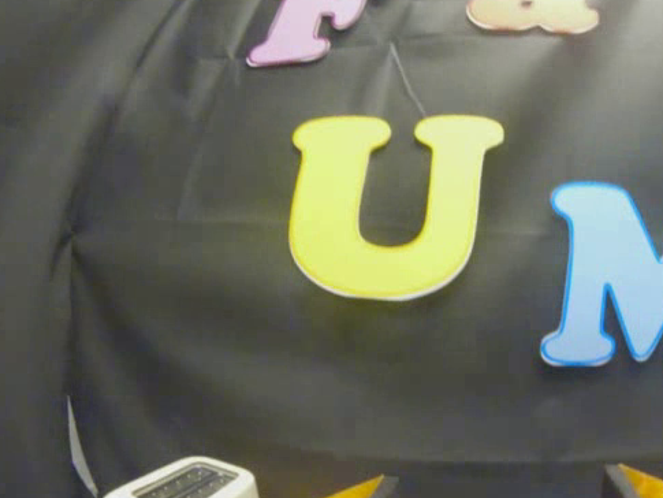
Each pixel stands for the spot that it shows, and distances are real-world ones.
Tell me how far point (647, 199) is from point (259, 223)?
2.172 ft

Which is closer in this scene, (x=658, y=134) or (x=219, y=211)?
(x=658, y=134)

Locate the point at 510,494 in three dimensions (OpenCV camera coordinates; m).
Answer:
(0.202, 0.358, 0.441)

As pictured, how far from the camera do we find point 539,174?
633 millimetres

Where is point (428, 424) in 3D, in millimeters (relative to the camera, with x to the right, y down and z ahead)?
(137, 312, 623)

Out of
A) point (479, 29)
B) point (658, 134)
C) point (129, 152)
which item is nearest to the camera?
point (658, 134)

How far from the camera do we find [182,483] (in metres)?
0.514

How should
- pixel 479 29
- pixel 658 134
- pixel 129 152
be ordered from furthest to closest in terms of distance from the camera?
1. pixel 129 152
2. pixel 479 29
3. pixel 658 134

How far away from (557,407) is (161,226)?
80.6cm

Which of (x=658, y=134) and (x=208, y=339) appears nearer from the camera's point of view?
(x=658, y=134)

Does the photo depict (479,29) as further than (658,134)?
Yes

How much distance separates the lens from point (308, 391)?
69.4 centimetres

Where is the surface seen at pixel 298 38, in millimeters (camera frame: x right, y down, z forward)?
(-110, -504, 852)

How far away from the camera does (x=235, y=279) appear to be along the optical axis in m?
0.768

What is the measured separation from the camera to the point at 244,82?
860 mm

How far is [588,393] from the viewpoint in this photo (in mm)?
547

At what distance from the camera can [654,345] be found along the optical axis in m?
0.518

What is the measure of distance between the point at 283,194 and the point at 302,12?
0.498m

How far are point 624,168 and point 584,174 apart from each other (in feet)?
0.236

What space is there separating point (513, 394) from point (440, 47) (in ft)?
2.340

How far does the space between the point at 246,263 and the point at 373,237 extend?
231 mm

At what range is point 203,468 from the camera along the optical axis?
1.901 feet

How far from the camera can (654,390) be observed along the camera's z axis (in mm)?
505
